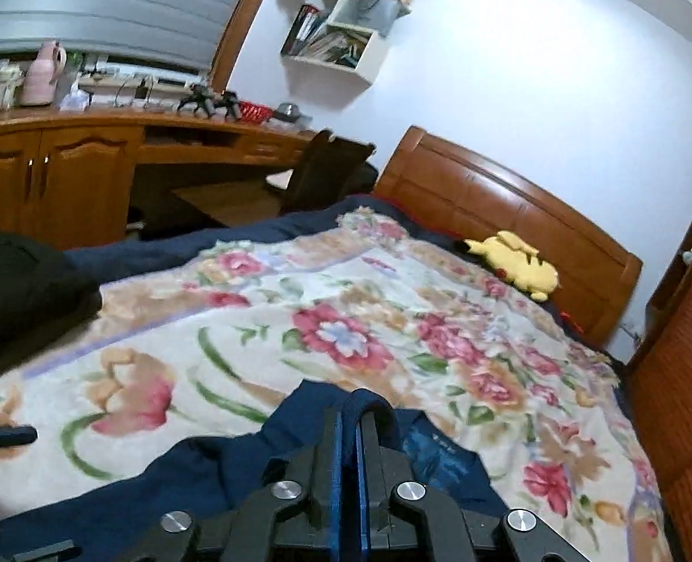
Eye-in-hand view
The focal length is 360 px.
**Question:** How far off is pixel (224, 529) from whoever took this picture? Round it.
**Answer:** around 6cm

**Question:** Distance of pixel (277, 510) from the lens? Round it.
**Answer:** around 7cm

**Question:** Range to pixel (282, 185)? Round it.
**Answer:** around 140cm

